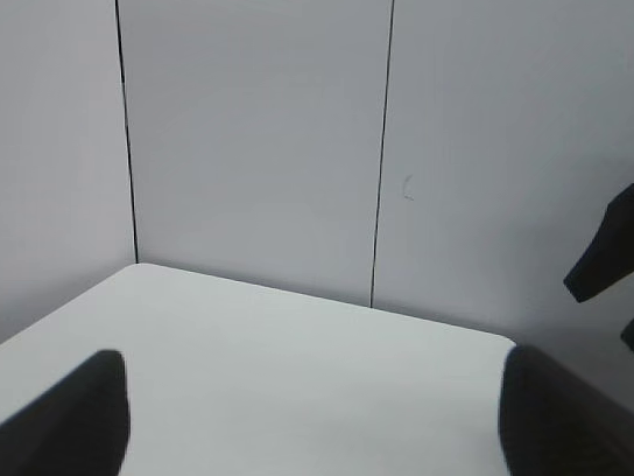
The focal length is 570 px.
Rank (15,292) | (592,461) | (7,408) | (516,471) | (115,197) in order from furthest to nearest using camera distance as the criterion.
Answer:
(115,197)
(15,292)
(7,408)
(516,471)
(592,461)

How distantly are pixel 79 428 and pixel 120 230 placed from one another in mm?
763

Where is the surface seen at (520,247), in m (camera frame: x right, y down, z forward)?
(0.233, 0.011, 0.668)

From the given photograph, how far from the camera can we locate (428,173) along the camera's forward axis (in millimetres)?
673

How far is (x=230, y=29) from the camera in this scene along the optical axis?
688 millimetres

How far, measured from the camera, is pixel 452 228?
27.13 inches

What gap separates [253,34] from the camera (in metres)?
0.679

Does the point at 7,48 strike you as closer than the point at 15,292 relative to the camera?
Yes

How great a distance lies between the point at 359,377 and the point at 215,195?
324mm

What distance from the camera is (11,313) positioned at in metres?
0.696

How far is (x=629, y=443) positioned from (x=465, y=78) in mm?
583

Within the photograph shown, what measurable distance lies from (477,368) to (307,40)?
1.372 ft

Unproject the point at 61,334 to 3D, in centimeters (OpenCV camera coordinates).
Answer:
(-30.5, 11.4, 68.3)

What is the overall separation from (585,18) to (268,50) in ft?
1.114

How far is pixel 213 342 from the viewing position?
2.226ft

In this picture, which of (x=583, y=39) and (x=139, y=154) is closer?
(x=583, y=39)

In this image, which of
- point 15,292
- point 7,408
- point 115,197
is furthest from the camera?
point 115,197

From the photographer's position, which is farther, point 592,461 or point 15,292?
point 15,292

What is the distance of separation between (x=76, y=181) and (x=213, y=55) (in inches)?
9.43

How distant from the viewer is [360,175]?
699 mm

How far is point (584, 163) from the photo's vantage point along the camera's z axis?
2.002ft

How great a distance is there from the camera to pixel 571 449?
9.5cm

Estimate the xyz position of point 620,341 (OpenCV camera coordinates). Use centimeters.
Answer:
(34.1, 11.6, 66.5)
